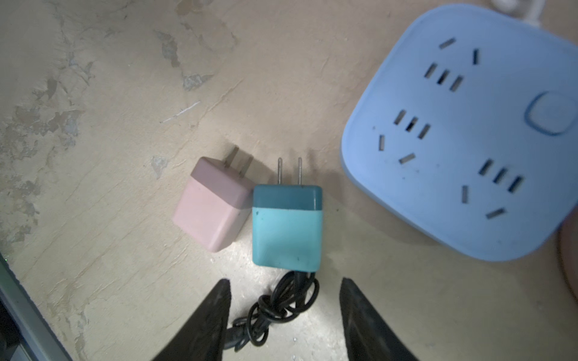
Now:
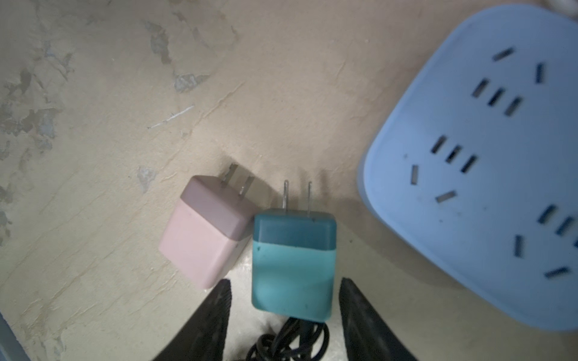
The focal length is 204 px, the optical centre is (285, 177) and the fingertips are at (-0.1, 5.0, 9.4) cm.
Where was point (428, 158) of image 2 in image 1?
[392, 129]
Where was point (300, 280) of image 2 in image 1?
[293, 237]
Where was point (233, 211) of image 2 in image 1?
[236, 184]
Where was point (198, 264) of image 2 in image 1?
[207, 230]
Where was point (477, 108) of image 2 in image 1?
[429, 86]
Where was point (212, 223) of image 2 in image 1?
[218, 194]
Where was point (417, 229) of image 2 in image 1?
[385, 186]
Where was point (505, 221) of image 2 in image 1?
[453, 175]
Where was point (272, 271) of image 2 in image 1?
[270, 231]
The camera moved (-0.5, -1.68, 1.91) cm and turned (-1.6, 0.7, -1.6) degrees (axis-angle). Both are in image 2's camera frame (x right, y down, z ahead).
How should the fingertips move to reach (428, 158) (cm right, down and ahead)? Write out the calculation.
Same point in image 1: (392, 129)
Lens distortion: small
Corrected for the turn = (392, 129) rotated by (1.6, -0.7, 1.6) degrees = (391, 126)
Parallax in x = 391 - 428 = -37 px
Pixels from centre = 391 - 285 = 106 px
Depth = (focal length × move right - pixels from centre × move ahead) / parallax = (204 × (-0.5) - 106 × 1.91) / (-37) = (-102 - 202.46) / (-37) = -304.46 / (-37) = 8.2 cm
Right of the camera = (x - centre x) × depth / focal length = (428 - 285) × 8.2 / 204 = 5.7 cm
Down from the camera = (y - centre y) × depth / focal length = (158 - 177) × 8.2 / 204 = -0.8 cm
Offset = (right, down, depth) - fingertips = (5.7, -0.8, 8.2) - (-0.1, 5.0, 9.4) = (5.8, -5.8, -1.2) cm
If I closed now, would that point be between the fingertips? no
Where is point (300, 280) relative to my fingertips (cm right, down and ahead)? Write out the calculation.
Same point in image 1: (293, 237)
Lens distortion: small
Corrected for the turn = (293, 237) rotated by (1.6, -0.7, 1.6) degrees = (289, 231)
Parallax in y = 231 - 280 = -49 px
Pixels from centre = 231 - 177 = 54 px
Depth = (focal length × move down - pixels from centre × move ahead) / parallax = (204 × (-1.68) - 54 × 1.91) / (-49) = (-342.72 - 103.14) / (-49) = -445.86 / (-49) = 9.1 cm
Right of the camera ≈ 0.7 cm
Down from the camera ≈ 4.3 cm
Offset = (right, down, depth) - fingertips = (0.7, 4.3, 9.1) - (-0.1, 5.0, 9.4) = (0.8, -0.7, -0.3) cm
If I closed now, would that point be between the fingertips? yes
